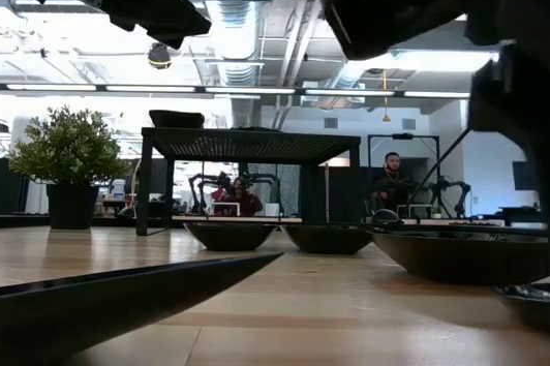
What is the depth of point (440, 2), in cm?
11.8
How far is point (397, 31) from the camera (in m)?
0.13
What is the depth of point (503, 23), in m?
0.07
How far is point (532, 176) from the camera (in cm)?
11.2
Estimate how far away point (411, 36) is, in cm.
13.2
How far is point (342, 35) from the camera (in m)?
0.12
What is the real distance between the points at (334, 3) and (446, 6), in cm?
4.6
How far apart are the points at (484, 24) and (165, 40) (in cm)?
33.7
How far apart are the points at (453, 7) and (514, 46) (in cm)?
2.5
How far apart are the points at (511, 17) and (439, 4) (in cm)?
5.6
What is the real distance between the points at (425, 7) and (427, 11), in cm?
0.3
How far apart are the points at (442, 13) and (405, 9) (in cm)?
1.7
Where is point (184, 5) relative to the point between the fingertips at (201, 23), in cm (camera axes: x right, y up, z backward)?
-1.3, 0.9, 1.4
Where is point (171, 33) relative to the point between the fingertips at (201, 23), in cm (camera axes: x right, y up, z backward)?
-3.3, 0.2, -2.7
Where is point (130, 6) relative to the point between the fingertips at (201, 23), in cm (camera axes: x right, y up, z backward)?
-6.1, 1.0, 0.9
